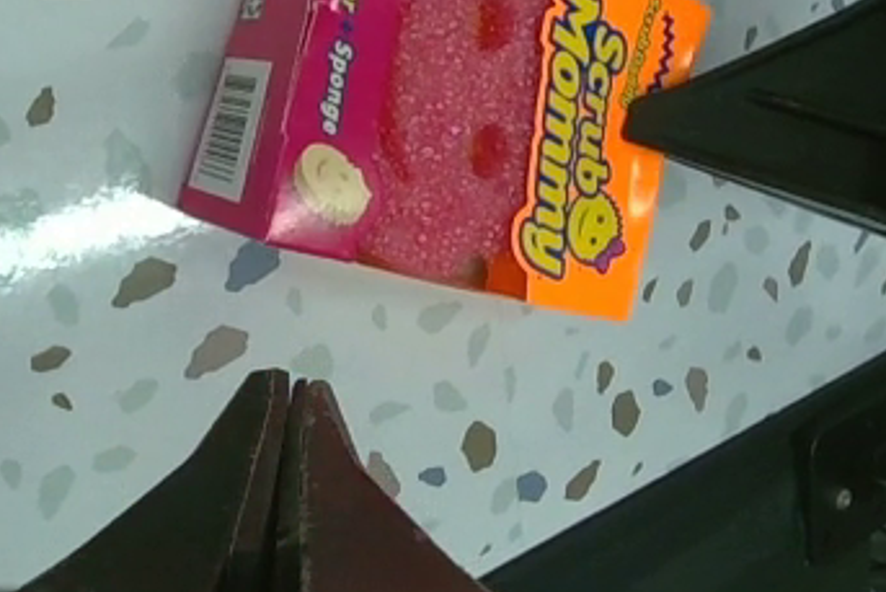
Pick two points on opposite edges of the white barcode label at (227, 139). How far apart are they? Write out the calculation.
True size ≈ 3.5 cm
Opposite edges: (214, 194), (246, 61)
Size in the image = sqrt((246 - 214)^2 + (194 - 61)^2) = 137 px
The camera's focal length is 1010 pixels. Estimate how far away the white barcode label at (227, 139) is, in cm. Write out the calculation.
Depth = focal length * true size / size in the image = 1010 * 3.5 / 137 = 25.8 cm
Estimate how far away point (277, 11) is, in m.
0.25
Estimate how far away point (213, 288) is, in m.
0.28
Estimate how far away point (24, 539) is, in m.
0.27
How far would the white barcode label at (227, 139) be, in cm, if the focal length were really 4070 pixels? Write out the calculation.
Depth = focal length * true size / size in the image = 4070 * 3.5 / 137 = 104.0 cm
